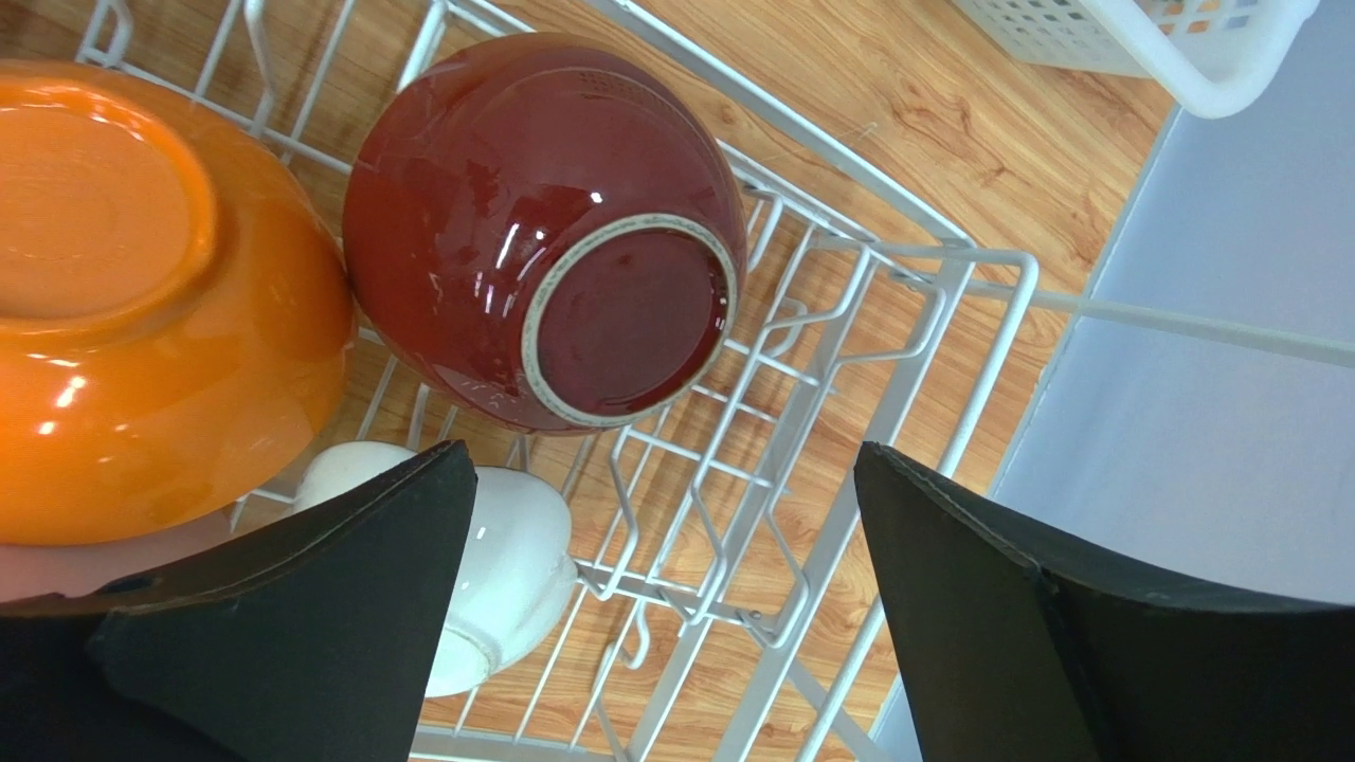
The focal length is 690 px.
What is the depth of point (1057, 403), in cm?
45.3
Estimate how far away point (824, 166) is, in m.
0.333
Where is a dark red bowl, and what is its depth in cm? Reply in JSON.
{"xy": [547, 247], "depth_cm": 15.4}
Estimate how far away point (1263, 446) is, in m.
0.370
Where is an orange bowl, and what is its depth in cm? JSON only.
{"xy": [176, 305], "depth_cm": 13.8}
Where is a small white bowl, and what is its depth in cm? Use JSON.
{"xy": [515, 578], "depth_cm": 19.5}
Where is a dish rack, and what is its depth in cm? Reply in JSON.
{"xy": [924, 276], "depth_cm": 25.8}
